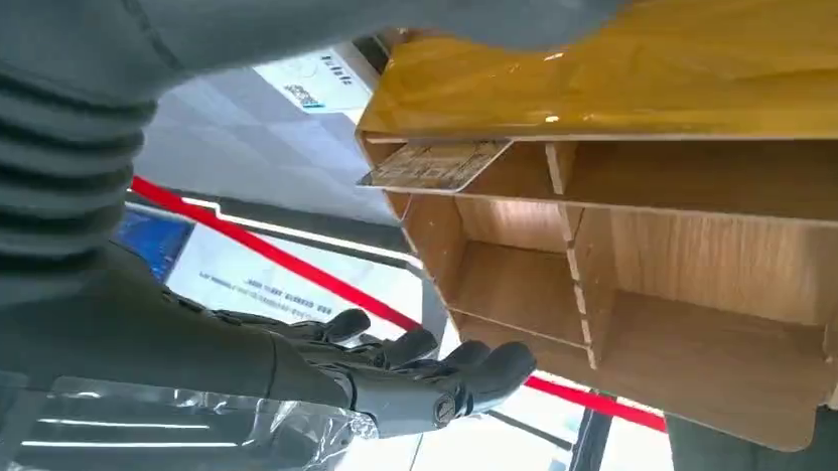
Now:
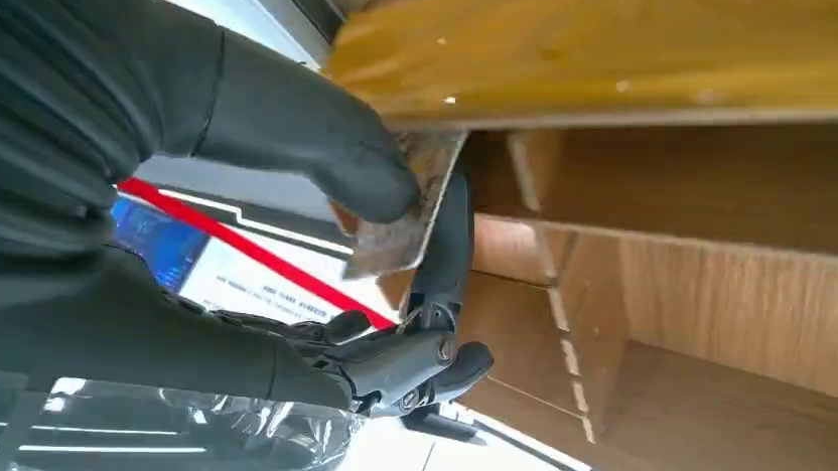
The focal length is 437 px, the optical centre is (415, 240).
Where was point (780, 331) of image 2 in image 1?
[726, 273]
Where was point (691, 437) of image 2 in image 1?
[666, 358]
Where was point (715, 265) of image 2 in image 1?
[681, 228]
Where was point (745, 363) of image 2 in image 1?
[704, 301]
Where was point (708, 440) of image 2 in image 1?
[679, 359]
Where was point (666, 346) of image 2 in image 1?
[646, 294]
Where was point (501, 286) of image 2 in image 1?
[513, 255]
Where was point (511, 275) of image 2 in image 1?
[521, 246]
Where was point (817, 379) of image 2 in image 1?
[752, 307]
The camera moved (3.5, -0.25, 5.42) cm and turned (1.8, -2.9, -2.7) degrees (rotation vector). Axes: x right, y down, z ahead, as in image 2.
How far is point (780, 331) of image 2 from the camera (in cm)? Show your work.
Match in image 1: (726, 273)
Lens distortion: small
Without the rotation = (726, 273) rotated by (-1.8, 2.9, 2.7) degrees = (759, 304)
Parallax in y = 304 - 331 = -27 px
Pixels from centre = 304 - 240 = 64 px
Depth = (focal length · move down - pixels from centre · move ahead) / parallax = (437 · (-0.25) - 64 · 5.42) / (-27) = (-109.25 - 346.88) / (-27) = -456.13 / (-27) = 16.9 cm
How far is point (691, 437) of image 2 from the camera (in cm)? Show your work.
Match in image 1: (666, 358)
Lens distortion: small
Without the rotation = (666, 358) rotated by (-1.8, 2.9, 2.7) degrees = (692, 390)
Parallax in y = 390 - 437 = -47 px
Pixels from centre = 390 - 240 = 150 px
Depth = (focal length · move down - pixels from centre · move ahead) / parallax = (437 · (-0.25) - 150 · 5.42) / (-47) = (-109.25 - 813) / (-47) = -922.25 / (-47) = 19.6 cm
